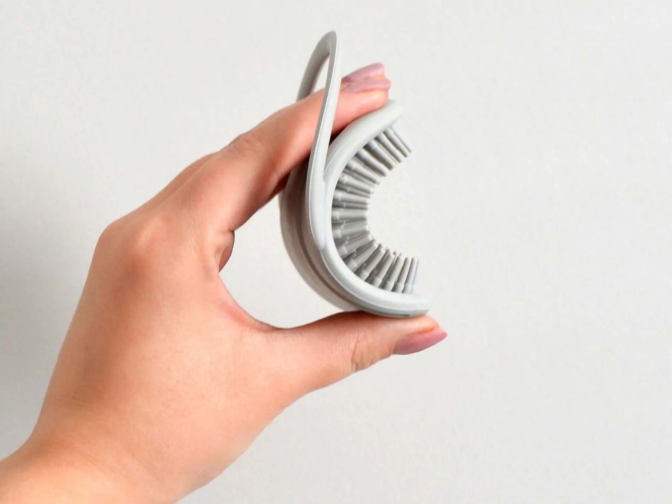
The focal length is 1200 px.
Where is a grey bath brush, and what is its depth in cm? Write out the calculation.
Position in the image: (345, 204)
Endpoints: (324, 36), (360, 309)
Size in pixels = √((360 - 324)² + (309 - 36)²) = 275 px
Actual size ≈ 10.0 cm
Depth = focal length × actual size / size in pixels = 1200 × 10.0 / 275 = 43.6 cm
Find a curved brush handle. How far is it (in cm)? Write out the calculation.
Position in the image: (321, 126)
Endpoints: (317, 245), (328, 33)
Size in pixels = √((328 - 317)² + (245 - 33)²) = 212 px
Actual size ≈ 7.2 cm
Depth = focal length × actual size / size in pixels = 1200 × 7.2 / 212 = 40.8 cm
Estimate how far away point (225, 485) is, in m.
0.56
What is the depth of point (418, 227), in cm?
58.5
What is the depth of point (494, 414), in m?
0.57
